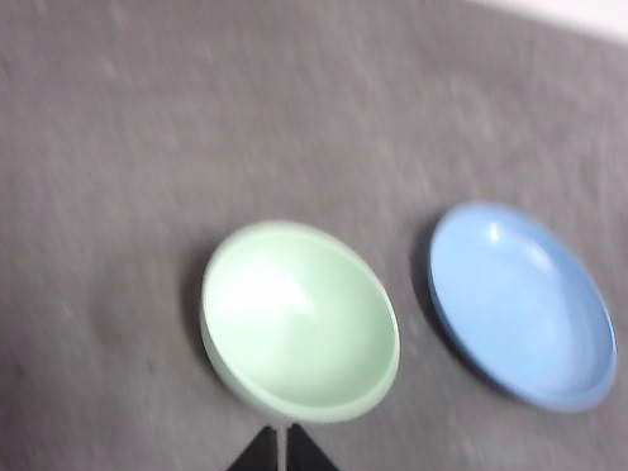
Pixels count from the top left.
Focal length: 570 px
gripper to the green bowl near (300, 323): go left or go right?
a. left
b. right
b
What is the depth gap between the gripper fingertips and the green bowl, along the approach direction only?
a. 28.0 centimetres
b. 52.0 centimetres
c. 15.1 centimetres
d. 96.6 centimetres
a
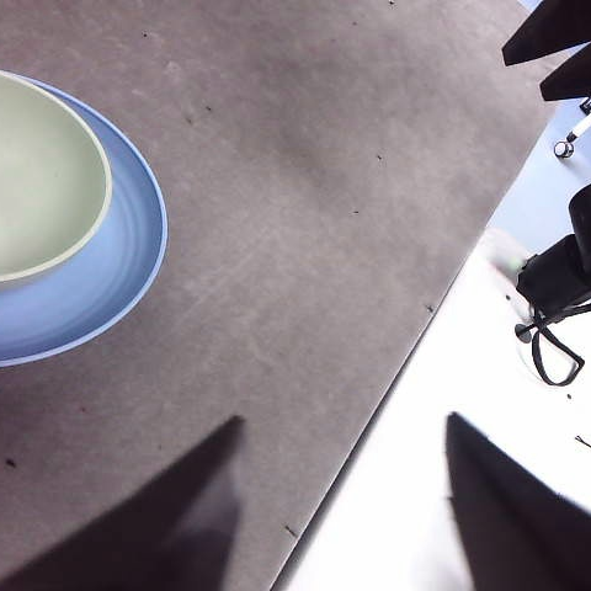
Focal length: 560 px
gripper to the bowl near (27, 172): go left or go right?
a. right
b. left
b
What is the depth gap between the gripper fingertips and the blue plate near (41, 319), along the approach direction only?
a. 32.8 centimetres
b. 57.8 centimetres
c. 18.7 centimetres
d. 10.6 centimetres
c
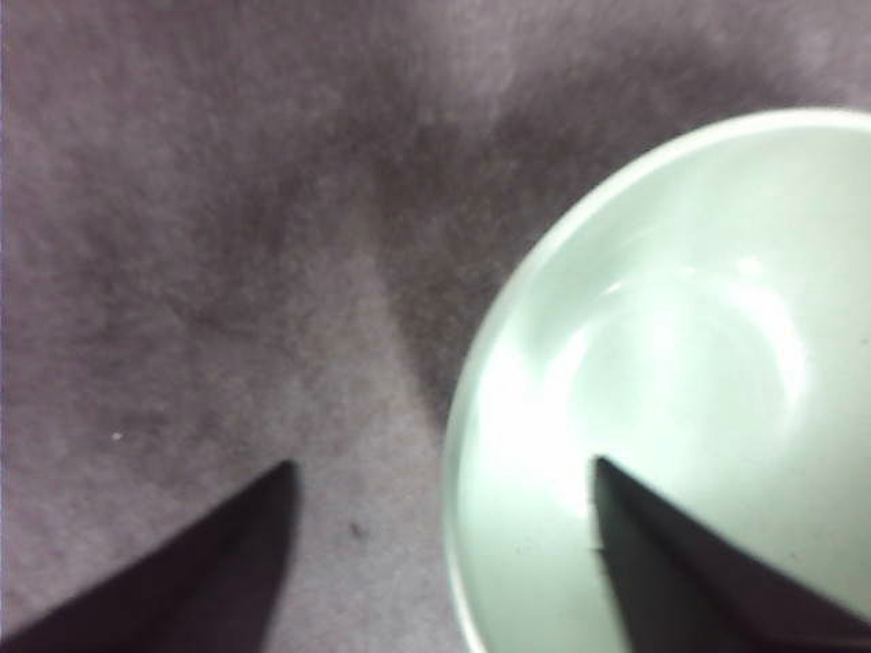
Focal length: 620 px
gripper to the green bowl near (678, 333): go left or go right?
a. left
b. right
b
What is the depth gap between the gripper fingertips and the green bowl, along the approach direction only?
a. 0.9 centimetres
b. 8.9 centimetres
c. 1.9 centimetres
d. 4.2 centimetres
d
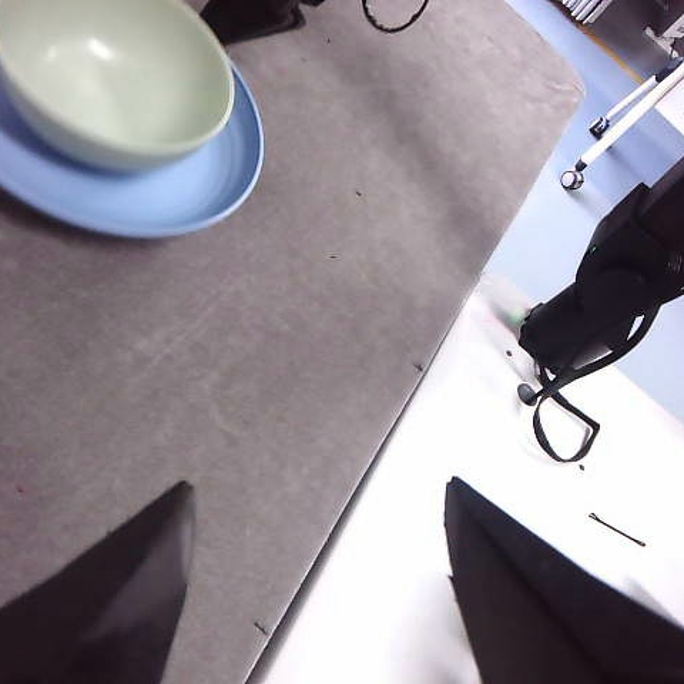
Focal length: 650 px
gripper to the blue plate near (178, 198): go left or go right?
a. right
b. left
b
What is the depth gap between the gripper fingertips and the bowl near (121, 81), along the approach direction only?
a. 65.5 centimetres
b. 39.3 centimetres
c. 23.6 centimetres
b
